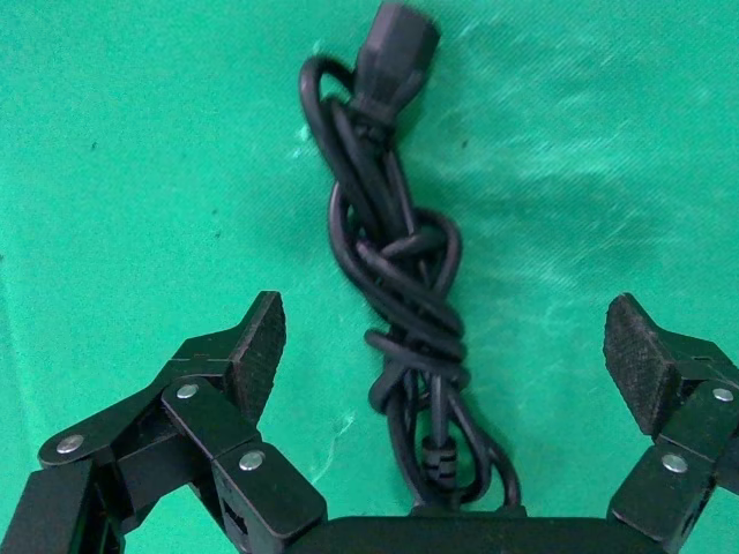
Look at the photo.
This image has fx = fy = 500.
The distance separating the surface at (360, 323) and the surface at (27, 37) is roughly 14.9 cm.
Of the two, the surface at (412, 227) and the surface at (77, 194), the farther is the surface at (77, 194).
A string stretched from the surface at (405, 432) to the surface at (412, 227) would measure 6.7 cm.
